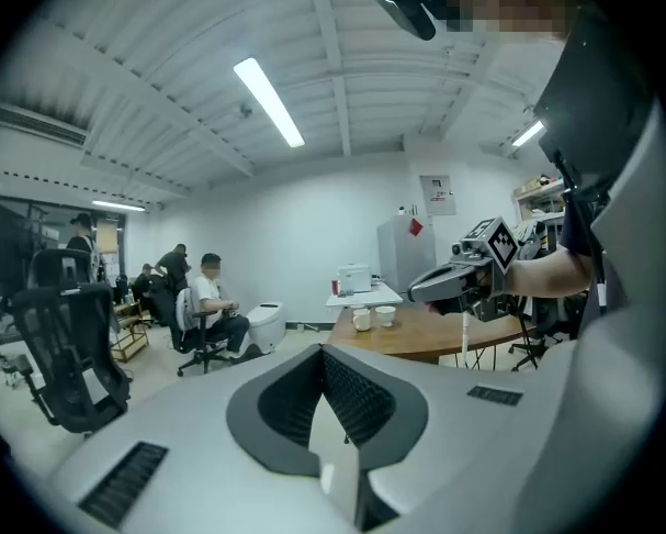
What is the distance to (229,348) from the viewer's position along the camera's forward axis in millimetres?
1522

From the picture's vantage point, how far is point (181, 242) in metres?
2.882

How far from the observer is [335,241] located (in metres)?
2.469

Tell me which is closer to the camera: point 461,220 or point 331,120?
point 331,120

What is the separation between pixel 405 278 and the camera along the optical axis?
177.2 centimetres

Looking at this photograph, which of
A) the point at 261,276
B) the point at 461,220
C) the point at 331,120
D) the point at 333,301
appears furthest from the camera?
the point at 261,276

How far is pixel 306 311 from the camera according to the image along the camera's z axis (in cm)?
259.1

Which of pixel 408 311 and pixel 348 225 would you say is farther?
pixel 348 225

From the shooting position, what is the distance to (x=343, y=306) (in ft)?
4.212

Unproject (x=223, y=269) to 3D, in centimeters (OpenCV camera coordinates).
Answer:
(-206.8, 7.1, 276.4)

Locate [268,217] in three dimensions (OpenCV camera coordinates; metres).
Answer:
(-1.086, -0.840, 2.587)

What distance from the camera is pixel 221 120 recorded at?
1.346 metres

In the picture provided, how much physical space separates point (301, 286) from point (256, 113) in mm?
2491

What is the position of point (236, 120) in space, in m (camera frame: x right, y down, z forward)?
(-1.187, -1.832, 1.429)

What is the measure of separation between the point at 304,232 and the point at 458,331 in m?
2.288

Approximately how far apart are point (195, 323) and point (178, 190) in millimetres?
3180

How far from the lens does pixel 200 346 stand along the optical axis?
123.8cm

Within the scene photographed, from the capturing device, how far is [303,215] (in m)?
2.510

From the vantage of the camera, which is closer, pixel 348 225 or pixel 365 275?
pixel 365 275

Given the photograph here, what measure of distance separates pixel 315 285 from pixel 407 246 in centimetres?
144.7

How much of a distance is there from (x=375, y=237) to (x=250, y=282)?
2.213 meters

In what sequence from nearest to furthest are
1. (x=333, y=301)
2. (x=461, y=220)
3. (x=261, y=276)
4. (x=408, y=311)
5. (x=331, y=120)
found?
1. (x=408, y=311)
2. (x=333, y=301)
3. (x=331, y=120)
4. (x=461, y=220)
5. (x=261, y=276)

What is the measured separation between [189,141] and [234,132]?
2.355 ft
